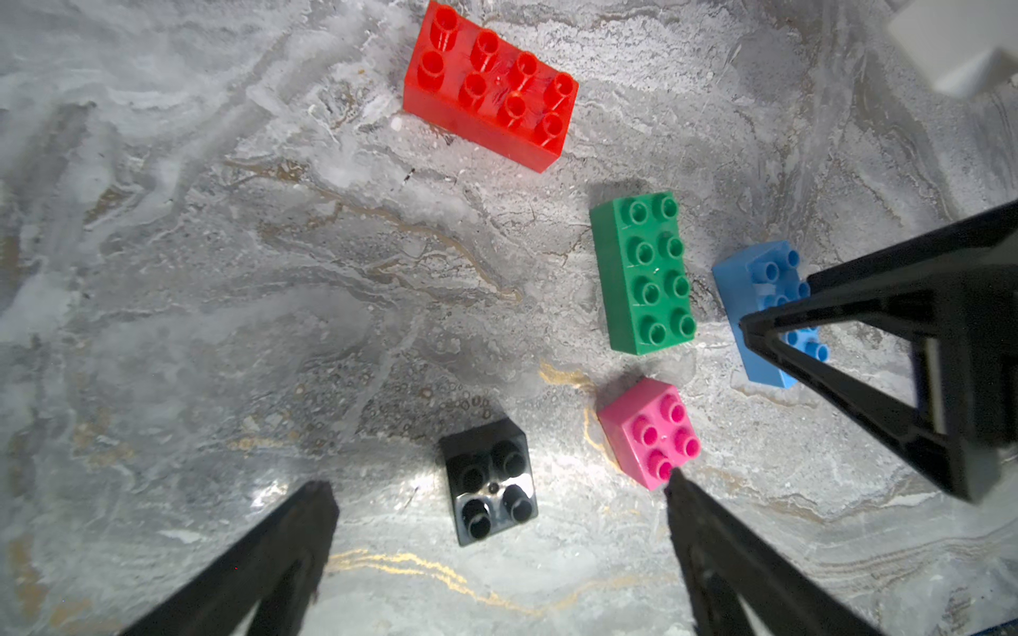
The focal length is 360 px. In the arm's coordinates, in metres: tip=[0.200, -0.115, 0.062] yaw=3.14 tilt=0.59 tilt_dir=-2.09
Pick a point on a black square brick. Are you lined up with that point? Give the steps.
Black square brick: at (488, 479)
Where the gripper would land: (473, 458)
Error right in the picture ≈ 0.005 m
Error up in the picture ≈ -0.008 m
Picture right, in the arm's axes = (cos(yaw), sin(yaw)) = (cos(3.14), sin(3.14)) = (-1.000, 0.002)
Picture up, in the arm's axes = (-sin(yaw), cos(yaw)) = (-0.002, -1.000)
Move = error right × picture right + error up × picture up = 0.005 × (-1.000, 0.002) + (-0.008) × (-0.002, -1.000) = (-0.005, 0.008) m
New position = tip + move = (0.200, -0.115) + (-0.005, 0.008) = (0.195, -0.107) m
Length of the move = √((-0.005)² + 0.008²) = 0.009 m
Lined up (within 0.02 m)? 0.009 < 0.02, so yes
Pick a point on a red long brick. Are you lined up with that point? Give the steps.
Red long brick: at (488, 82)
Where the gripper would land: (473, 458)
Error right in the picture ≈ 0.007 m
Error up in the picture ≈ 0.130 m
Picture right, in the arm's axes = (cos(yaw), sin(yaw)) = (cos(3.14), sin(3.14)) = (-1.000, 0.002)
Picture up, in the arm's axes = (-sin(yaw), cos(yaw)) = (-0.002, -1.000)
Move = error right × picture right + error up × picture up = 0.007 × (-1.000, 0.002) + 0.130 × (-0.002, -1.000) = (-0.007, -0.130) m
New position = tip + move = (0.200, -0.115) + (-0.007, -0.130) = (0.193, -0.245) m
Length of the move = √((-0.007)² + (-0.130)²) = 0.130 m
Lined up (within 0.02 m)? 0.130 ≥ 0.02, so no
